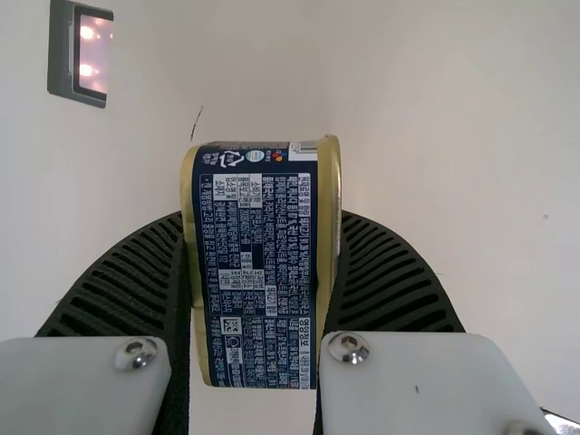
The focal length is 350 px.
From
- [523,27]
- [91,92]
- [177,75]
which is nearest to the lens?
[523,27]

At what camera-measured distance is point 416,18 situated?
171 mm

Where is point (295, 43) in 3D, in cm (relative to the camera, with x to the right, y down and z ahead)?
(0.3, -9.1, 19.1)

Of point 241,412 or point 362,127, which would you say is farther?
point 241,412

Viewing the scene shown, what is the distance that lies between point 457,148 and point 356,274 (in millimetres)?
116

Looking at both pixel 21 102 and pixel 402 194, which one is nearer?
pixel 402 194

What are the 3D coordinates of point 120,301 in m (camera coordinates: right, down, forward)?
(-0.042, 0.022, 0.086)

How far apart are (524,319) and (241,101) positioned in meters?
0.20

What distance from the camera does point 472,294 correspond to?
192 millimetres

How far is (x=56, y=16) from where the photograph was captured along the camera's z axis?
0.23 m

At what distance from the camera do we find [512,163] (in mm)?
173

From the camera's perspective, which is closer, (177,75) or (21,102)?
(177,75)

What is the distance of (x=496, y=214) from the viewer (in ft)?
0.59

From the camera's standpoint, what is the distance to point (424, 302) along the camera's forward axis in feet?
0.29

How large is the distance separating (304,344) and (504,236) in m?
0.13

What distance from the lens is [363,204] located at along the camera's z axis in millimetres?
199

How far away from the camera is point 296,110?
19.9 centimetres

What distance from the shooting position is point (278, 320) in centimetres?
11.7

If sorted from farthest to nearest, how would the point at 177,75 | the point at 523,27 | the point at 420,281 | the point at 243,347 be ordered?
the point at 177,75
the point at 523,27
the point at 243,347
the point at 420,281

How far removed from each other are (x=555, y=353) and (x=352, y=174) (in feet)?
0.47

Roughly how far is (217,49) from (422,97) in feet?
0.39

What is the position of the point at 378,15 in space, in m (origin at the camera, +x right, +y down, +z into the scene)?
(0.044, -0.098, 0.176)

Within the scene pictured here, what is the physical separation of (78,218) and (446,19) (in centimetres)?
27.5
